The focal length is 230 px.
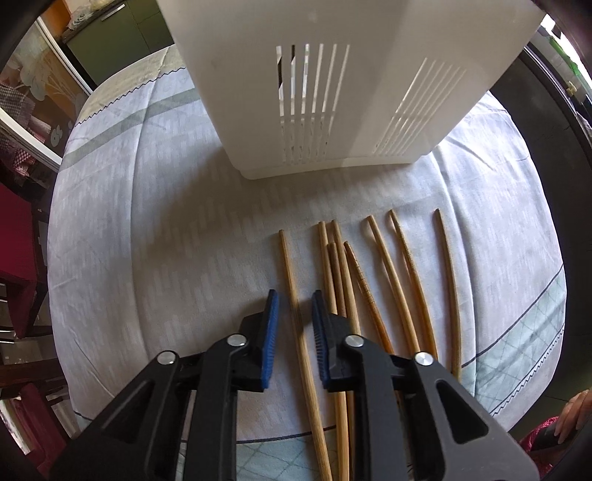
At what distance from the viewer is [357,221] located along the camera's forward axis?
0.138 meters

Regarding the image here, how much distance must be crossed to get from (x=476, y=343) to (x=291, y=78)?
0.205m

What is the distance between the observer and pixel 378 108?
0.084 metres

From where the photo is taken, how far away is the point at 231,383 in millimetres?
59

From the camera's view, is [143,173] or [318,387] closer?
[318,387]

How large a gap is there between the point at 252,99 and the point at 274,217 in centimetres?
7.7

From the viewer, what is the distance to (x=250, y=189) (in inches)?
5.60

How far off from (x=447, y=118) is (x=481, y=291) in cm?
12.9

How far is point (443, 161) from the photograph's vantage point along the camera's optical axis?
149mm

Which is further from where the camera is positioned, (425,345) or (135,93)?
(135,93)

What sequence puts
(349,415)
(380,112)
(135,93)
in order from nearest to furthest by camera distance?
(380,112) < (349,415) < (135,93)

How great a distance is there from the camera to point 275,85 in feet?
0.220

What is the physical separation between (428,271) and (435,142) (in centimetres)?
8.5

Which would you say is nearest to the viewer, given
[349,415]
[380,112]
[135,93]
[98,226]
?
[380,112]

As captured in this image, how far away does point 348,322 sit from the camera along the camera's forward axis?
9.0 centimetres

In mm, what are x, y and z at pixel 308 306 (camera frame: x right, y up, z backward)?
(8, -37, -128)

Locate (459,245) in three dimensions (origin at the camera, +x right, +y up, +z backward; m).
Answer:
(0.122, -0.002, -0.136)

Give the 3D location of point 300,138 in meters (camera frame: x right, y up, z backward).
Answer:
(0.003, 0.051, -0.105)

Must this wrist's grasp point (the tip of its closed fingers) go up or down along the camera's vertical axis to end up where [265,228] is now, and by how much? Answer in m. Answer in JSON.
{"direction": "up", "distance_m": 0.043}

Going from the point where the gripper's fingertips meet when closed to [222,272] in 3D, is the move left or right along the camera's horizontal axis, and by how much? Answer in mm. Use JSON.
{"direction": "left", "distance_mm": 43}

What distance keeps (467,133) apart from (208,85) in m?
0.232

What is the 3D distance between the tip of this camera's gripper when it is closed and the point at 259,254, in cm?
3.5

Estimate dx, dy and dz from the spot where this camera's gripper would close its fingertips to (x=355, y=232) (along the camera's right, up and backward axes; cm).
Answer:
(3.8, 4.1, -0.7)

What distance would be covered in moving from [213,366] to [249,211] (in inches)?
3.80

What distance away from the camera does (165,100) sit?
0.162m

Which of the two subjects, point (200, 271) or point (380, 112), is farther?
point (200, 271)

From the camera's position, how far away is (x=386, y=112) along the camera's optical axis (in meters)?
0.086
